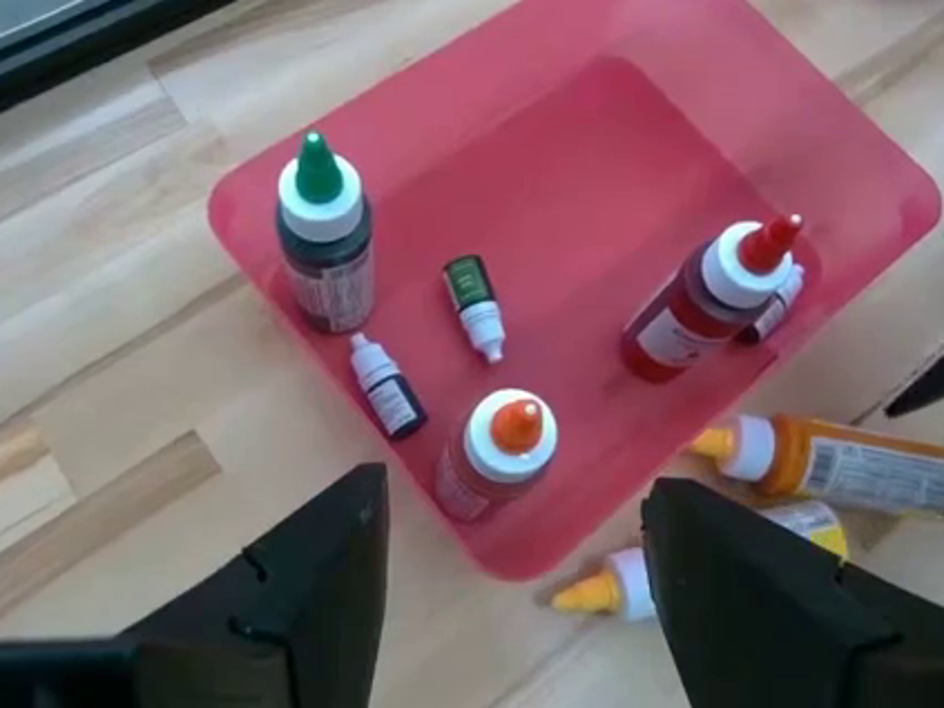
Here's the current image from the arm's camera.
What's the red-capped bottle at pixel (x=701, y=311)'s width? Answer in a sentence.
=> The red-capped bottle at pixel (x=701, y=311) is roughly 0.032 m across.
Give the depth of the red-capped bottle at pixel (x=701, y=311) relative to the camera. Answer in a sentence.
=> Along the camera's viewing axis, the red-capped bottle at pixel (x=701, y=311) is 0.259 m out.
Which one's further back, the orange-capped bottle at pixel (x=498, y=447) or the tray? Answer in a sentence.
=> Between the orange-capped bottle at pixel (x=498, y=447) and the tray, the greater distance from the camera belongs to the tray.
